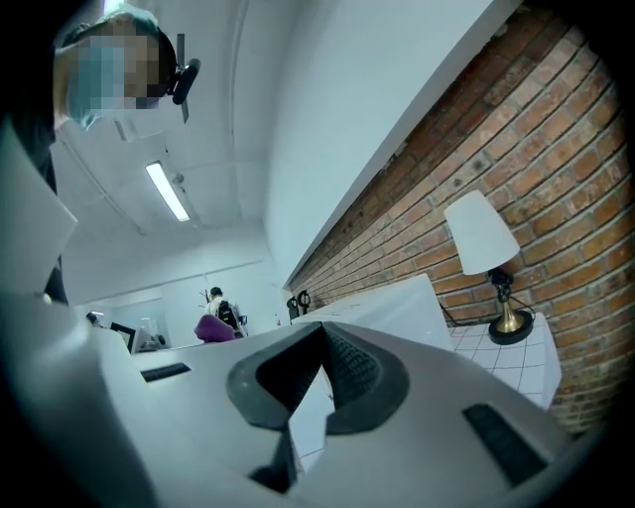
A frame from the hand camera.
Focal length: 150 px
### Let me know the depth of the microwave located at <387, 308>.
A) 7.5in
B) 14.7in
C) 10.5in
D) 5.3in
C

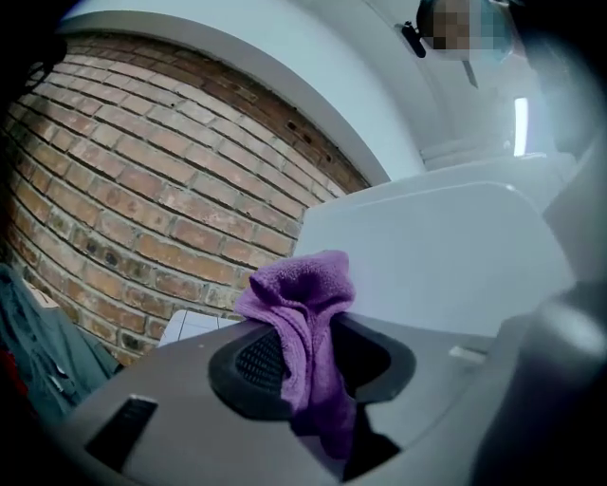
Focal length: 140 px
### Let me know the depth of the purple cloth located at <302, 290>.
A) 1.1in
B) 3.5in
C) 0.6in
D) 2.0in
B

